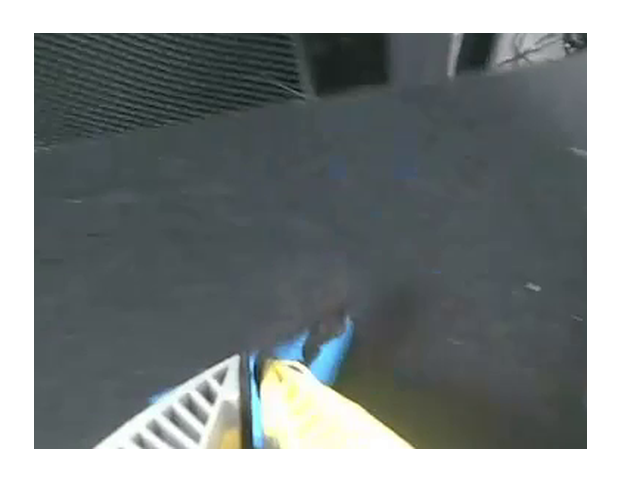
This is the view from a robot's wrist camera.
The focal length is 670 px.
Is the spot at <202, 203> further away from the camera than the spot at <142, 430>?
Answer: Yes
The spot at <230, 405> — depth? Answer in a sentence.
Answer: The spot at <230, 405> sits about 11.1 cm away.
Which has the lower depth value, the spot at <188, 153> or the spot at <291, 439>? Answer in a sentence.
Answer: It looks like the spot at <291, 439> is nearer.
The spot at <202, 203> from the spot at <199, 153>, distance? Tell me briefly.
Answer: Somewhere around 2.1 cm.
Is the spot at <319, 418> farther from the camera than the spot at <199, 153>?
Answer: No
